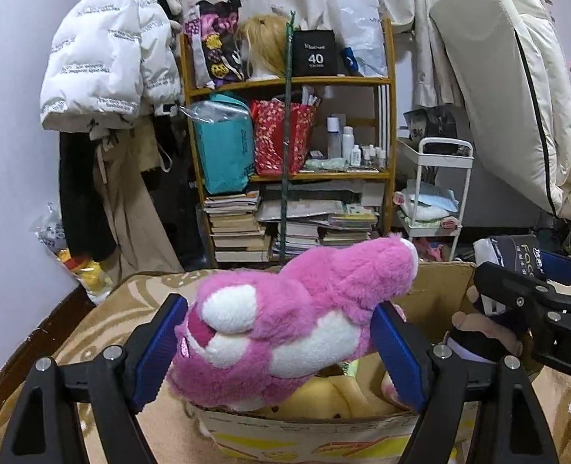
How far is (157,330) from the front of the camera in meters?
0.079

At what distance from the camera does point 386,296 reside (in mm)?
102

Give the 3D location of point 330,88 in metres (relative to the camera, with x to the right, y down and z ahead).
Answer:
(0.193, -0.602, 1.005)

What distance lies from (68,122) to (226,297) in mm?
703

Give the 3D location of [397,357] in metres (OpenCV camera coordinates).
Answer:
(0.036, 0.041, 0.075)

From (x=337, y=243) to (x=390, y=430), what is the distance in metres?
0.914

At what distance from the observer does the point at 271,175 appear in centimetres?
88.6

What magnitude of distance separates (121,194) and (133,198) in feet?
0.148

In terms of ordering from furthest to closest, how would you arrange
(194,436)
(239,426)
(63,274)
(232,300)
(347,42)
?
1. (63,274)
2. (347,42)
3. (194,436)
4. (239,426)
5. (232,300)

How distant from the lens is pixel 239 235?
0.989 meters

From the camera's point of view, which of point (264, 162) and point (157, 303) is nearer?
point (157, 303)

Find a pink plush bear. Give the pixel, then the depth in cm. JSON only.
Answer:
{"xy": [290, 328], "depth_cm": 9.1}

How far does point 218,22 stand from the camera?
2.116 ft

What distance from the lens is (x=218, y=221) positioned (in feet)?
3.151

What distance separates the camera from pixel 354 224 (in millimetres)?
971

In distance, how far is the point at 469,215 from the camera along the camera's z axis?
1155mm

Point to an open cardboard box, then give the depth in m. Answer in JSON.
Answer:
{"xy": [324, 433], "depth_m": 0.121}

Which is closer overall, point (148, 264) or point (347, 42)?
point (347, 42)

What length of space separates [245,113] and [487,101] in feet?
2.621
